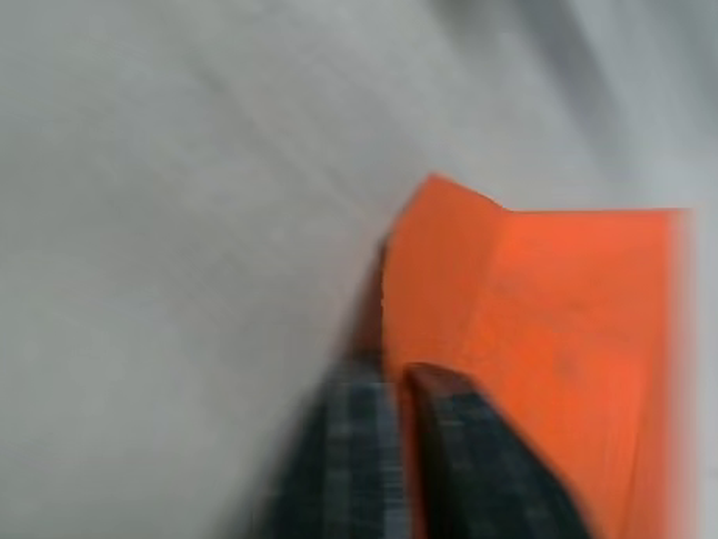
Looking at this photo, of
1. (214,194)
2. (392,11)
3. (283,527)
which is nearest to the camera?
(283,527)

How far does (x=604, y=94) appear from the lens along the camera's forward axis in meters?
0.209

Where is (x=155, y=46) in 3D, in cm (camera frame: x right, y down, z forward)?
(-2.7, -2.9, 8.2)

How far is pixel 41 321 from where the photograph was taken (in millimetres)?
63

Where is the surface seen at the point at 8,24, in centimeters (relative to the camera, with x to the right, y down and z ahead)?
(-3.8, -2.7, 6.8)

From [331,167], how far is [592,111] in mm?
127

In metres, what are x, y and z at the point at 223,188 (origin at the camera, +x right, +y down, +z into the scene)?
(-0.019, -0.011, 0.086)

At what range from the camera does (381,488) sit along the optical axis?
67 millimetres

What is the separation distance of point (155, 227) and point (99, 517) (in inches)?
1.35

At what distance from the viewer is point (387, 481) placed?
2.68 inches

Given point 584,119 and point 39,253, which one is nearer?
point 39,253

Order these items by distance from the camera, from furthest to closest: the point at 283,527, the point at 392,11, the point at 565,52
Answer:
1. the point at 565,52
2. the point at 392,11
3. the point at 283,527

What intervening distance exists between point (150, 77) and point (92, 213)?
2.1 centimetres

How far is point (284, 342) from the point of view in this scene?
0.292ft

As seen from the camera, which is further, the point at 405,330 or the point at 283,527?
the point at 405,330

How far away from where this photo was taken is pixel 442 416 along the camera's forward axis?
8.0cm

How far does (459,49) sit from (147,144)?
9.1 cm

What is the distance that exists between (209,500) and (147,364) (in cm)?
1.9

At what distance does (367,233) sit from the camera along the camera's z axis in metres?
0.108

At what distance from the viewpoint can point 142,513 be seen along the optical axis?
0.222ft

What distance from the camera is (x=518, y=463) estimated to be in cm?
7.1

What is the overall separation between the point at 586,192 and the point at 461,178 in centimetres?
6.4

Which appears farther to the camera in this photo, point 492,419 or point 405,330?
point 405,330
